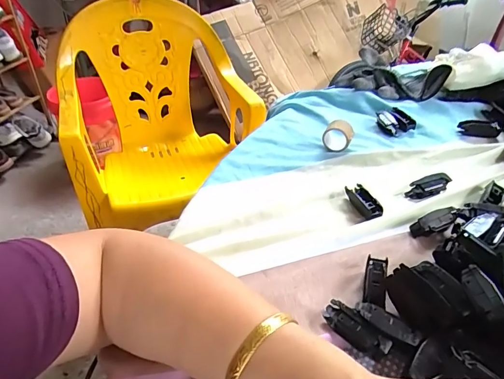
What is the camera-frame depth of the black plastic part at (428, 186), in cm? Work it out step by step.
Opposite edges: (404, 195), (451, 179)
Real size across the view ≈ 5.2 cm
Size in pixels = sqrt((451 - 404)^2 + (195 - 179)^2) = 50 px
Focal length ≈ 380 px
Depth = focal length * real size / size in pixels = 380 * 5.2 / 50 = 39.5 cm
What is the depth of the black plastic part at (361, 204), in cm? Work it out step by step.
Opposite edges: (345, 186), (374, 218)
Real size across the view ≈ 4.3 cm
Size in pixels = sqrt((374 - 345)^2 + (218 - 186)^2) = 43 px
Depth = focal length * real size / size in pixels = 380 * 4.3 / 43 = 38.0 cm
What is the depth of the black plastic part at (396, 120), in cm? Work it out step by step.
Opposite edges: (376, 122), (416, 122)
Real size across the view ≈ 5.3 cm
Size in pixels = 416 - 376 = 40 px
Depth = focal length * real size / size in pixels = 380 * 5.3 / 40 = 50.4 cm
